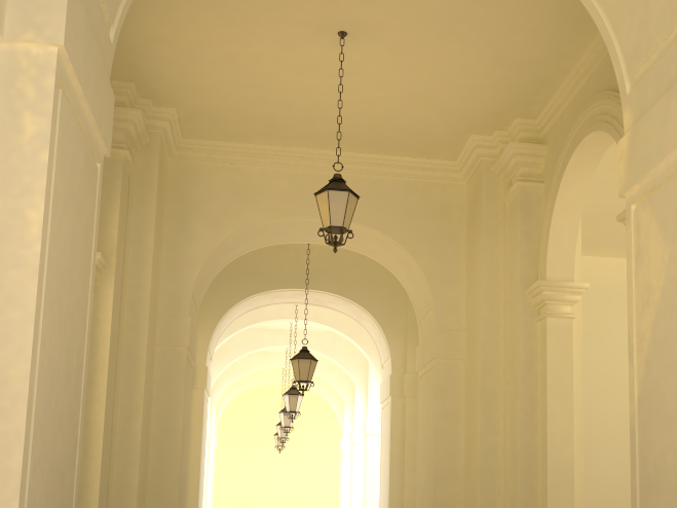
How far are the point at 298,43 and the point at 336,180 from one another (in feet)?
6.10

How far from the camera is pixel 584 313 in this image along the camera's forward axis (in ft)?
60.2

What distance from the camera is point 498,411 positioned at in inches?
475

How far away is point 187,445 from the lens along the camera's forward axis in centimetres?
1368

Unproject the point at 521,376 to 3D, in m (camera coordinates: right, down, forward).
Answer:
(2.37, 1.58, 11.46)

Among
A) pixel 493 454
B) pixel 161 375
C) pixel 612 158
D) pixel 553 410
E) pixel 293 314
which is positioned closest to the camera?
pixel 553 410

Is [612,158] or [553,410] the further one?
[612,158]

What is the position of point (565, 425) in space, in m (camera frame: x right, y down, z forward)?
(2.85, 2.13, 10.98)

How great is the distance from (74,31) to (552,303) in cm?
779

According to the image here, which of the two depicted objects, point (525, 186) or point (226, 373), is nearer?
point (525, 186)

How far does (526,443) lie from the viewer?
11.2 metres

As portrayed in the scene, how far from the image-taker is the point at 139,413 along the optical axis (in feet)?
38.3

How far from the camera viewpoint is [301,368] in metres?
15.8

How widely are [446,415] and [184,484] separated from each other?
13.3 ft

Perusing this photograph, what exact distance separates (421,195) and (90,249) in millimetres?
8636

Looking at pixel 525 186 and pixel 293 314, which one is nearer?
pixel 525 186

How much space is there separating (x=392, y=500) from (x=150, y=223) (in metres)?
7.73

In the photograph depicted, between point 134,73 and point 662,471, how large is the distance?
857 cm

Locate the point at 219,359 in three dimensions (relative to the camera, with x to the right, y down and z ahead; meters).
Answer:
(-3.48, 3.09, 26.50)

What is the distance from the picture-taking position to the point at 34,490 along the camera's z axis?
4470 mm

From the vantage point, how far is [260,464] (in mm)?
38490

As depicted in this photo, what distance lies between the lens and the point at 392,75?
11409mm

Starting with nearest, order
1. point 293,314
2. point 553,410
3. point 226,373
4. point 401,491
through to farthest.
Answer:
point 553,410, point 401,491, point 293,314, point 226,373
